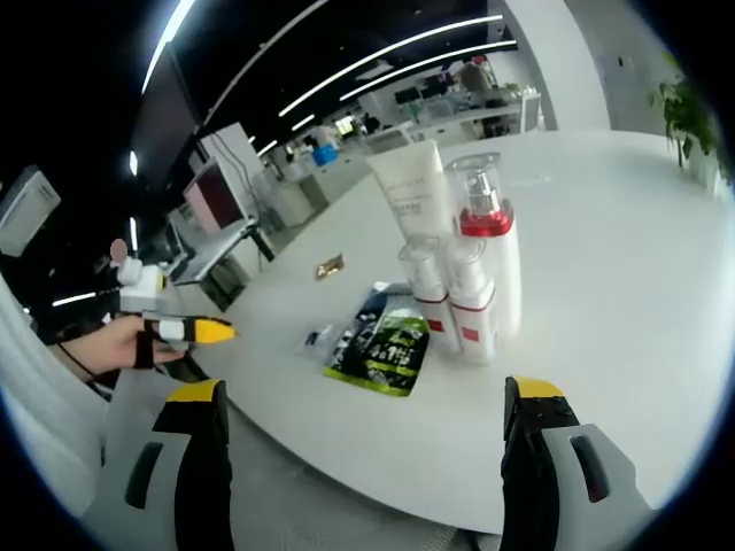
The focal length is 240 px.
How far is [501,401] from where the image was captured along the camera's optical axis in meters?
0.161

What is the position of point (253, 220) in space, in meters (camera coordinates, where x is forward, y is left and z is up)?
(0.681, 0.341, 0.171)

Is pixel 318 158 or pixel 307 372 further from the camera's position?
pixel 318 158

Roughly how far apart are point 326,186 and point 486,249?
124.81 inches

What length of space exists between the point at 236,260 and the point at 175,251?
752 mm

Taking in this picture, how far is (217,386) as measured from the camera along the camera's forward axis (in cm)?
8.7

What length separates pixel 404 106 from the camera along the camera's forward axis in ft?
11.907

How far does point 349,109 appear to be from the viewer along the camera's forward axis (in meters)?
3.889

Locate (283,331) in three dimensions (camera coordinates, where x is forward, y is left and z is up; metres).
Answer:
(0.391, 0.138, -0.093)

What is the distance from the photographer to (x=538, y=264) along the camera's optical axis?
25.1cm

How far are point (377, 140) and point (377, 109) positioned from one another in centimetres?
272.6

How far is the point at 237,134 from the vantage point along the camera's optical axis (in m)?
3.606

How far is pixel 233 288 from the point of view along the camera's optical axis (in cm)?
203.7

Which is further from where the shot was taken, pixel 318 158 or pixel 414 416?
pixel 318 158

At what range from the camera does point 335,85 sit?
3610mm

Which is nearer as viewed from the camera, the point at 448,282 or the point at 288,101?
the point at 448,282

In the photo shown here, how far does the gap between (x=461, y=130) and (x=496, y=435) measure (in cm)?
251.3
